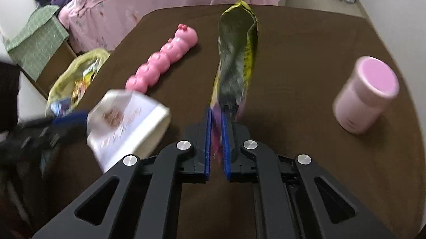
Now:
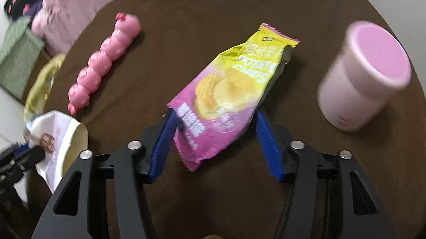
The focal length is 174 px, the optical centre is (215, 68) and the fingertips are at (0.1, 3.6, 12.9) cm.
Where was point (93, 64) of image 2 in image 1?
[154, 62]
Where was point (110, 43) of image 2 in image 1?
[172, 47]
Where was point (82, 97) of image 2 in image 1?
[142, 88]
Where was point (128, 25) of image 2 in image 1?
[190, 35]
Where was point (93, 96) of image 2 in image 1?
[150, 90]
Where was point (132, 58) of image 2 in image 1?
[189, 64]
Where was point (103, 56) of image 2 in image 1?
[164, 57]
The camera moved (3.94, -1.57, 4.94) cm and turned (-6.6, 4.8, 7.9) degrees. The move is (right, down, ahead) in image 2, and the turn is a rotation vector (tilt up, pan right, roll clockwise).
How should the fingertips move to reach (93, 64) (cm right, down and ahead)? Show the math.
Same point in image 1: (154, 62)
Lens distortion: too large to triangulate
Depth by eye ~ 16.5 cm
Right of the camera ~ -14.2 cm
Down from the camera ~ -0.5 cm
Offset = (right, down, depth) - fingertips = (-14.2, -0.5, 16.5) - (0.1, 3.6, 12.9) = (-14.3, -4.1, 3.6) cm
Would closing now pinch that exact spot? no
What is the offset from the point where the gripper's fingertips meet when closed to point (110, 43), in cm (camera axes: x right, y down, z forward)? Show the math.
Same point in image 1: (172, 47)
Lens distortion: too large to triangulate
Depth by eye ~ 18.0 cm
Right of the camera ~ -12.6 cm
Down from the camera ~ -3.0 cm
Offset = (right, down, depth) - fingertips = (-12.6, -3.0, 18.0) - (0.1, 3.6, 12.9) = (-12.7, -6.6, 5.1) cm
Would closing now pinch that exact spot? no
